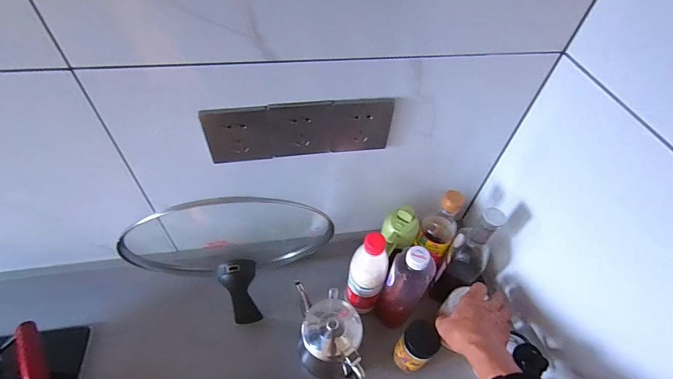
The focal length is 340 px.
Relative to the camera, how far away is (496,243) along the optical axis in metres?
0.65

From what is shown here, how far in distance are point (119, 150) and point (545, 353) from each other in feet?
2.33

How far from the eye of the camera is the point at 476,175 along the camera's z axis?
2.326 feet

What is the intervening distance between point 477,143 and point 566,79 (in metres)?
0.24

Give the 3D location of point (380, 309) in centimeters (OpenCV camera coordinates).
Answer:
(8.4, 22.8, 65.3)

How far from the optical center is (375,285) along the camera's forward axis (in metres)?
0.57

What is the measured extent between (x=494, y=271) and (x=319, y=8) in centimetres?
56.6

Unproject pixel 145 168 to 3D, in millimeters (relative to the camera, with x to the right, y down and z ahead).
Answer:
(-287, -32, 517)

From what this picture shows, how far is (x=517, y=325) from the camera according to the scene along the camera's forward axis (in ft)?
1.99

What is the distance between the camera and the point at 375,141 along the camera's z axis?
517 mm

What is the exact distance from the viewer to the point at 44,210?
4.378 feet

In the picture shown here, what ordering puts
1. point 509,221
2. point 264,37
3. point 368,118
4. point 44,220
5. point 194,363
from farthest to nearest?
point 44,220, point 194,363, point 509,221, point 264,37, point 368,118

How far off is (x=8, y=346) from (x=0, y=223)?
1.09m

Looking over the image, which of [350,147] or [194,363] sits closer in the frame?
[350,147]

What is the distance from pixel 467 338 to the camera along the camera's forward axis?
46.8 centimetres

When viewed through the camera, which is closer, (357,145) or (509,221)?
(357,145)

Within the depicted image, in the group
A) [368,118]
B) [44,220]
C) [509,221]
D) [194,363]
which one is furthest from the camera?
[44,220]

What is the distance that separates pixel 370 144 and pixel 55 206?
1447 mm

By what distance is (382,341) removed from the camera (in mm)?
652

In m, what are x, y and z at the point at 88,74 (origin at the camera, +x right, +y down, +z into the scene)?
(-0.278, -0.129, 0.386)

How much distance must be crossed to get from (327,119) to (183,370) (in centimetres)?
66.9

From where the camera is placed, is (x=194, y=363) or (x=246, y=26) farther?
(x=194, y=363)

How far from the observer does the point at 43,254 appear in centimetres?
137.2
